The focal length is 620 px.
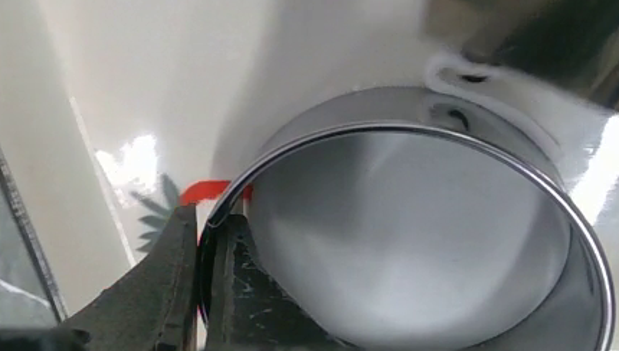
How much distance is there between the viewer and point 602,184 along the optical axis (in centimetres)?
15.1

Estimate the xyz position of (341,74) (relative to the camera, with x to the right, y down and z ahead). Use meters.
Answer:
(0.007, -0.024, 0.148)

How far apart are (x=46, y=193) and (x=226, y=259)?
0.095 meters

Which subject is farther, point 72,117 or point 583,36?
point 72,117

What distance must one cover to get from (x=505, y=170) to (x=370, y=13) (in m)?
0.050

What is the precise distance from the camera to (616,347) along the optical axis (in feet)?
0.544

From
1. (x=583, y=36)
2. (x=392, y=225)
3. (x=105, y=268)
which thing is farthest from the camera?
(x=105, y=268)

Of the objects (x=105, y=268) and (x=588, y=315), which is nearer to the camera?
(x=588, y=315)

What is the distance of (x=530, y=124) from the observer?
0.493ft

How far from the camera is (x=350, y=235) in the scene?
16.6cm

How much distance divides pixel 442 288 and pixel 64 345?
143 millimetres

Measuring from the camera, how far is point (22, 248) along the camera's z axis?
19.3cm

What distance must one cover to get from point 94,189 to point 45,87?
0.105ft

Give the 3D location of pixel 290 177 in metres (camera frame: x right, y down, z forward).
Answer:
(-0.005, 0.000, 0.159)

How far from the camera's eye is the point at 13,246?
0.634 ft

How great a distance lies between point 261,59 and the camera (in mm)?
150

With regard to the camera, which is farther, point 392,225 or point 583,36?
point 392,225

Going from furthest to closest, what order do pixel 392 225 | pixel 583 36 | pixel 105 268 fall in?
pixel 105 268 > pixel 392 225 > pixel 583 36

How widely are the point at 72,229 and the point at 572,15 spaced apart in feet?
0.469

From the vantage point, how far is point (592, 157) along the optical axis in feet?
0.490

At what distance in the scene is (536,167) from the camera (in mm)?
138

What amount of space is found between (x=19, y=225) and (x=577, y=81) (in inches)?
6.39

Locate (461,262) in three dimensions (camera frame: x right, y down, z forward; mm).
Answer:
(38, 22, 164)
